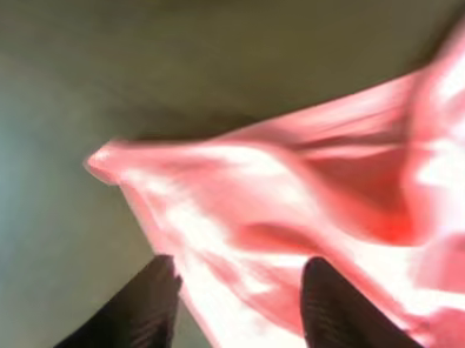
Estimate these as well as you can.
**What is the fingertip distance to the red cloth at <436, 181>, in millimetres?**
Distance is 164 mm.

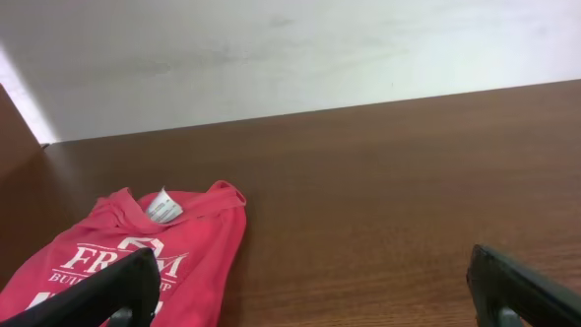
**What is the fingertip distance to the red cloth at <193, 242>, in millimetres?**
Distance is 247 mm.

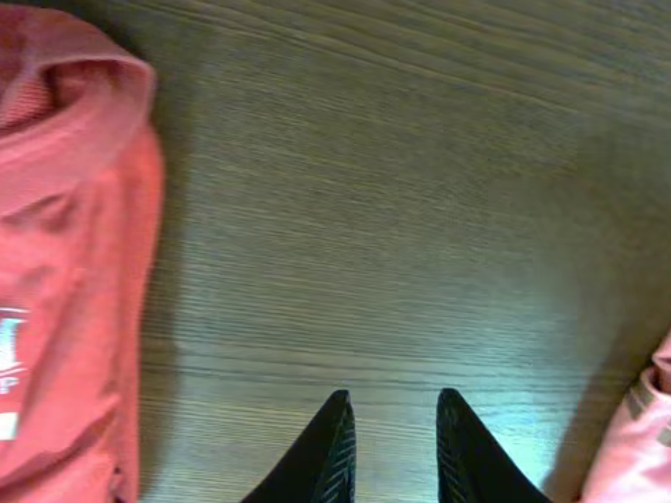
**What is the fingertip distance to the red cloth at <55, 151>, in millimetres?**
Distance is 148 mm.

